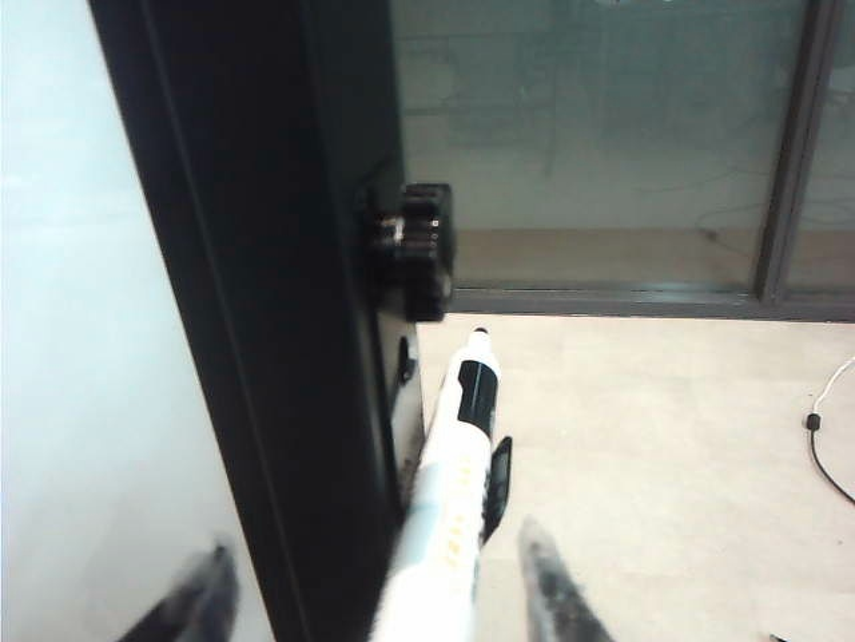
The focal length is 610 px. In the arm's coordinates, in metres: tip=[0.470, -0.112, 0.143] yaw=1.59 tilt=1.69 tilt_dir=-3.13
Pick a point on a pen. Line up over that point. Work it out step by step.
Pen: at (446, 500)
Spot straight below the gripper: (378, 555)
Error right in the picture: about 0.011 m
Error up in the picture: about 0.011 m
Picture right, in the arm's axes = (cos(yaw), sin(yaw)) = (cos(1.59), sin(1.59)) = (-0.019, 1.000)
Picture up, in the arm's axes = (-sin(yaw), cos(yaw)) = (-1.000, -0.019)
Move = error right * picture right + error up * picture up = 0.011 * (-0.019, 1.000) + 0.011 * (-1.000, -0.019) = (-0.011, 0.011) m
New position = tip + move = (0.470, -0.112) + (-0.011, 0.011) = (0.459, -0.101) m
Length of the move = sqrt((-0.011)^2 + 0.011^2) = 0.016 m
Lined up before the move (within 0.02 m)? 0.016 < 0.02, so yes
